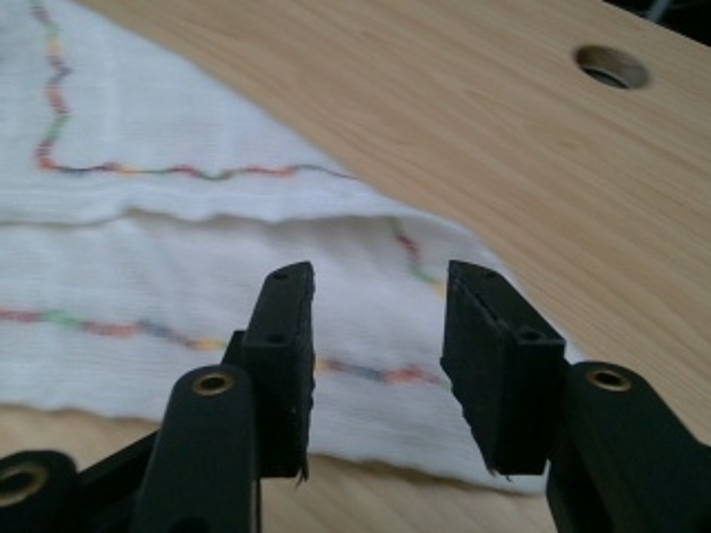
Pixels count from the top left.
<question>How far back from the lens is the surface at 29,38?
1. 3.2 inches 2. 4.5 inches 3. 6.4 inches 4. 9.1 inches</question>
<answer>4. 9.1 inches</answer>
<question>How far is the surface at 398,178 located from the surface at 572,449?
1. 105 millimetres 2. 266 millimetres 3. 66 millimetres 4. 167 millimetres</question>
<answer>4. 167 millimetres</answer>
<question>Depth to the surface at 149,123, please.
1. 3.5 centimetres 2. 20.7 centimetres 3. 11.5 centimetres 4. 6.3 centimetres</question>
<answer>2. 20.7 centimetres</answer>
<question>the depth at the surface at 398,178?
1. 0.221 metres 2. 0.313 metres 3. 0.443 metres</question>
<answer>1. 0.221 metres</answer>
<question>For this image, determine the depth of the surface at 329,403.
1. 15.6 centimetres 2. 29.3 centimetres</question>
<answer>1. 15.6 centimetres</answer>
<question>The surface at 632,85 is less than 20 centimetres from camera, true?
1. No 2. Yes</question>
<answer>1. No</answer>
